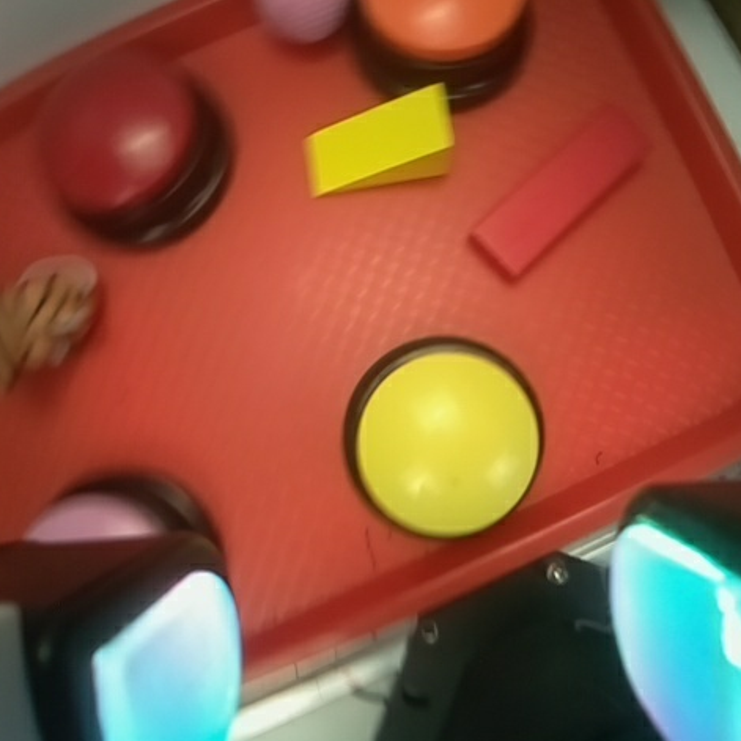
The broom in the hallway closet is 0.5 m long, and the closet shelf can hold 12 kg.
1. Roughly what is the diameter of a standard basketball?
About 24 cm.
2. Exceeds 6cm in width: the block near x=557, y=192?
no
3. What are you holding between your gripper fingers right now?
Nothing.
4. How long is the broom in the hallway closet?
The broom in the hallway closet is 0.5 m long.
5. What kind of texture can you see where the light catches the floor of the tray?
A small, repeating woven-like pattern.
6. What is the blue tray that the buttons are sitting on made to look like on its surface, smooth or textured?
The tray is red, and it's textured.
